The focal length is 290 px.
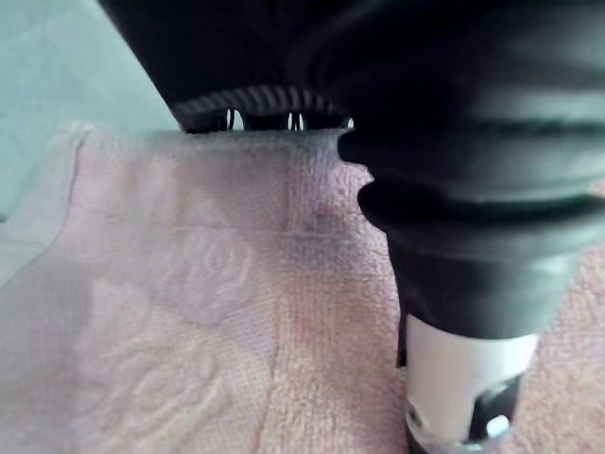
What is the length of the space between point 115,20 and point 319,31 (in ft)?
0.24

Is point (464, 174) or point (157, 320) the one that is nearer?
point (464, 174)

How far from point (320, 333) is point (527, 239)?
0.07 meters

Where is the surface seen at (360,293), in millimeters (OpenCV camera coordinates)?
(17, 20, 99)

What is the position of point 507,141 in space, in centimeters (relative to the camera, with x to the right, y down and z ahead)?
(3.0, -1.5, 4.4)

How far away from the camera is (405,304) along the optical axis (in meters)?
0.07

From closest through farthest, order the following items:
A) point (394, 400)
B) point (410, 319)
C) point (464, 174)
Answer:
point (464, 174), point (410, 319), point (394, 400)

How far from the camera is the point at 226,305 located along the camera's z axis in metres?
0.10

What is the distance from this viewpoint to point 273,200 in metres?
0.11

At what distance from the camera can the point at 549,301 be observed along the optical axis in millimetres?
56

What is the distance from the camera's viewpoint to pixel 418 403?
0.08 m

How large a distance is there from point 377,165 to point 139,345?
110 millimetres

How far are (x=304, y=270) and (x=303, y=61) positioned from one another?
0.207ft

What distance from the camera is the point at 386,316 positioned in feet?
0.32

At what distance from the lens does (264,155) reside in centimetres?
11.3

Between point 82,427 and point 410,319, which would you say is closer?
point 410,319

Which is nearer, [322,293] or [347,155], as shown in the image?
[347,155]

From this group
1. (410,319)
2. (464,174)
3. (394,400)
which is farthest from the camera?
(394,400)

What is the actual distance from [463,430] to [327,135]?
103mm

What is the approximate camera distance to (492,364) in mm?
63

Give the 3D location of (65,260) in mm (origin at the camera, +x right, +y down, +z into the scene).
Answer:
(-103, 10, 118)

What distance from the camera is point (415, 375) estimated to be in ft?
0.25
